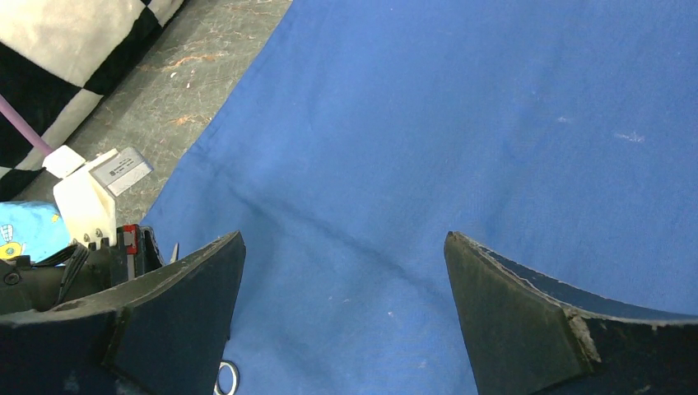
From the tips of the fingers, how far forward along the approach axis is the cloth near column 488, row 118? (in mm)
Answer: 152 millimetres.
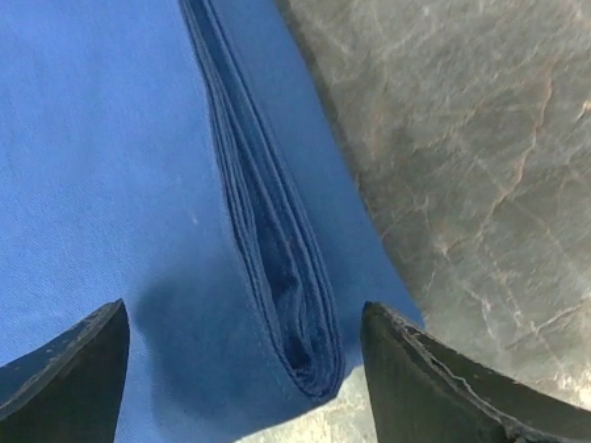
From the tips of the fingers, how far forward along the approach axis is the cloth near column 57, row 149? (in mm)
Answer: 50 millimetres.
